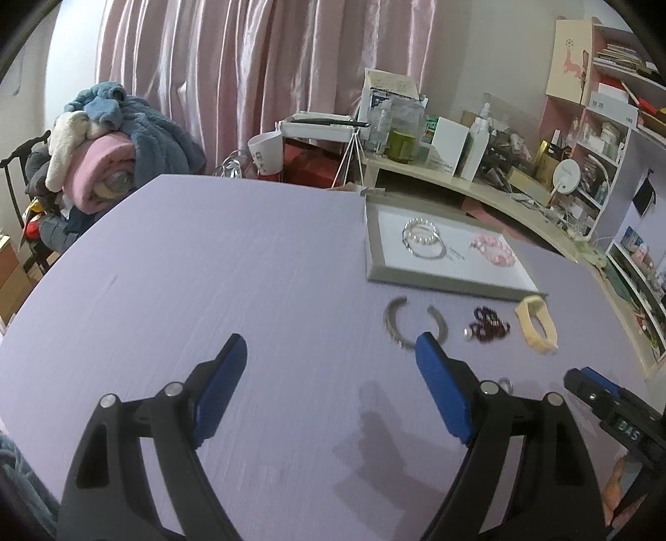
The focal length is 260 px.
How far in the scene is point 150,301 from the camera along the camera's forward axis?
0.23 meters

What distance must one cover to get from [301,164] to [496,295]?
2.146ft

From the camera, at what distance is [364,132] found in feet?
2.38

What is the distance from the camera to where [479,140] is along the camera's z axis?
0.69 metres

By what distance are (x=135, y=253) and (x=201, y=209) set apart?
13.8 cm

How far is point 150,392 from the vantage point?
0.515ft

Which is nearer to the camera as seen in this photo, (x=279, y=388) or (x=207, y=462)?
(x=207, y=462)

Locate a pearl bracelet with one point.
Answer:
(421,233)

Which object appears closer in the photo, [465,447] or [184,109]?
[465,447]

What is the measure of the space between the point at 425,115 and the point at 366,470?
93.2 centimetres

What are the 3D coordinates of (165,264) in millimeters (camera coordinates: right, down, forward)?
(-208, -9, 269)

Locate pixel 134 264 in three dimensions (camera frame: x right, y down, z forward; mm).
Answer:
(-256, -9, 259)

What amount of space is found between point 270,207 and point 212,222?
9.7 centimetres

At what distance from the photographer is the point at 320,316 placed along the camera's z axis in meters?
0.25

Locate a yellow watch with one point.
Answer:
[537, 325]

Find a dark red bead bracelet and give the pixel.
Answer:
(487, 327)

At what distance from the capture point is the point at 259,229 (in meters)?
0.35

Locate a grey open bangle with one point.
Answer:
[414, 323]

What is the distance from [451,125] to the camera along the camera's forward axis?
2.220 feet

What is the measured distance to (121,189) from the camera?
2.070 ft

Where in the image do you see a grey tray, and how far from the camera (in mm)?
(375, 275), 290 mm

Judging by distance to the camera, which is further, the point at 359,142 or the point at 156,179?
the point at 359,142
